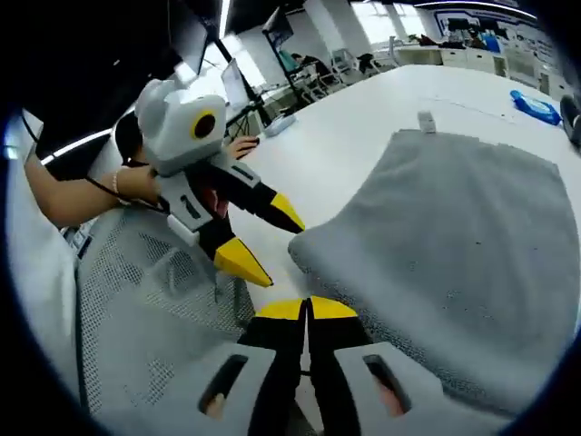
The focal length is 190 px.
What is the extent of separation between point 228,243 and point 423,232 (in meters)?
0.180

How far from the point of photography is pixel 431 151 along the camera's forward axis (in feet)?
0.770

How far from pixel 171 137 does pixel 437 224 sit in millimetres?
254

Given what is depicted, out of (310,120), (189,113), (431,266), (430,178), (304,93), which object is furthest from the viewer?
(304,93)

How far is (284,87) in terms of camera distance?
6.706 feet

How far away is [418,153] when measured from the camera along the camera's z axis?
0.243 meters

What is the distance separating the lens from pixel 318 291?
0.600ft

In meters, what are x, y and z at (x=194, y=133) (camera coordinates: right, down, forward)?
(-0.086, -0.064, 0.130)

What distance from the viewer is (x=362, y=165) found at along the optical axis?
0.941 feet

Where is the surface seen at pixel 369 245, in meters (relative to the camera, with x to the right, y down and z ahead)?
(0.071, 0.034, 0.185)

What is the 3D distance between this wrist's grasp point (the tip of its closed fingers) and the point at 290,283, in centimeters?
8.3

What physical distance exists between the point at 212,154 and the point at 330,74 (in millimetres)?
3423

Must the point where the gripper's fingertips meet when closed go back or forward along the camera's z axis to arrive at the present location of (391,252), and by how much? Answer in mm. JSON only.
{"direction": "forward", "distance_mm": 41}

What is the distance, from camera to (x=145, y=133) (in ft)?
0.374

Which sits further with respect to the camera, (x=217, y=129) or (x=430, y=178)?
(x=430, y=178)

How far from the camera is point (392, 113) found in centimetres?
37.1

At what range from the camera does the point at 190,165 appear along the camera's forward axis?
15.6 cm

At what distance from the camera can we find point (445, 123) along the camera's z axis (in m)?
0.266

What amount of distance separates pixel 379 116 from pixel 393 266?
372 mm

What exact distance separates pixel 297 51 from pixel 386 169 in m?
4.827

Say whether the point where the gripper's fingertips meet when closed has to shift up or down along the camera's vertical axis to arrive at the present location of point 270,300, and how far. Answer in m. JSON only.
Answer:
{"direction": "down", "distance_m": 0.044}

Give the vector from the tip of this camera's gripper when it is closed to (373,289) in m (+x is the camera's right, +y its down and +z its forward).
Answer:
(0.053, 0.012, 0.023)

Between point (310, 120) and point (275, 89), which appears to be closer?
point (310, 120)

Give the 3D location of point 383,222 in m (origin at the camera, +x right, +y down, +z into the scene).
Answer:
(0.091, 0.010, 0.196)

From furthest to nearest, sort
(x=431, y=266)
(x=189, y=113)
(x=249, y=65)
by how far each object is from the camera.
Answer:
(x=249, y=65), (x=431, y=266), (x=189, y=113)

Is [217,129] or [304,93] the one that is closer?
[217,129]

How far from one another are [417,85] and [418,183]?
52.6cm
